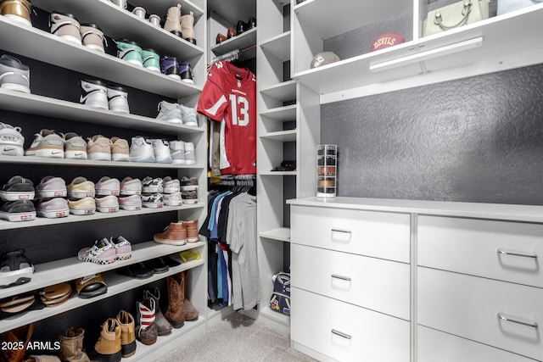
<question>Need the drawer front near (x=352, y=279)'s length. Answer in cm. Return JSON.</question>
<answer>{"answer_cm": 57}</answer>
<question>Before I go further, how long is the dresser drawer near (x=353, y=231)? Answer in cm. Return JSON.</question>
<answer>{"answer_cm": 56}</answer>
<question>How much length does the brown leather boot near (x=176, y=300) have? Answer in cm. Return JSON.</question>
<answer>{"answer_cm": 30}</answer>
<question>Give me the range from the camera to the dresser drawer near (x=353, y=231). Answer in cm. Return JSON.</question>
<answer>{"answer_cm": 142}</answer>
